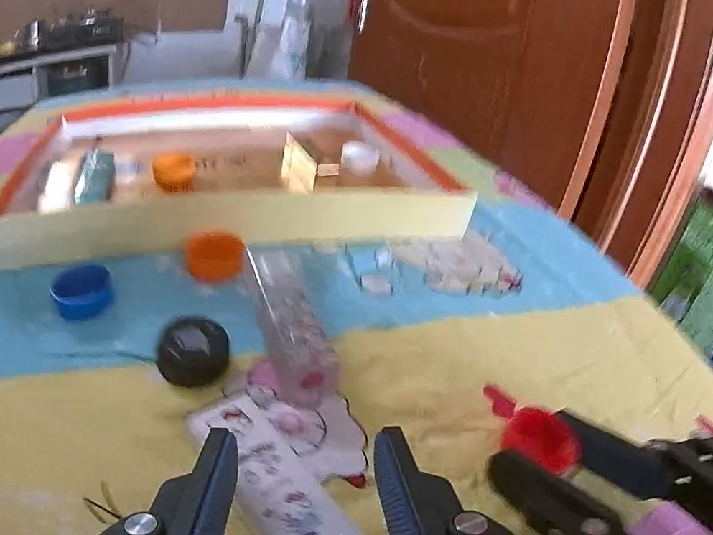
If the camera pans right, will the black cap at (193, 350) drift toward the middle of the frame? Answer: No.
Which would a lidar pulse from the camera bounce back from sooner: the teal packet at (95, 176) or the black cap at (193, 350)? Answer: The black cap.
